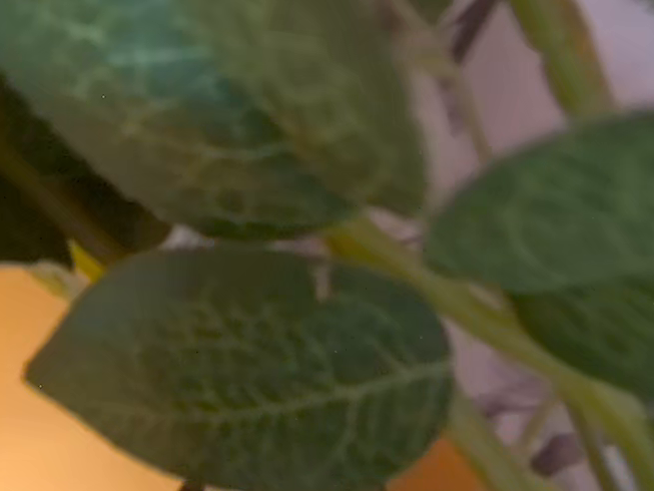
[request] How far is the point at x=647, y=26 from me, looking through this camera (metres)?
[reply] 0.091m
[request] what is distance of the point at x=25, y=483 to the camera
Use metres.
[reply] 0.116m
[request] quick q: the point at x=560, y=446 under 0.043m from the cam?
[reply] No
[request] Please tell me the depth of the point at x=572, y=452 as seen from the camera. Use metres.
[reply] 0.103m
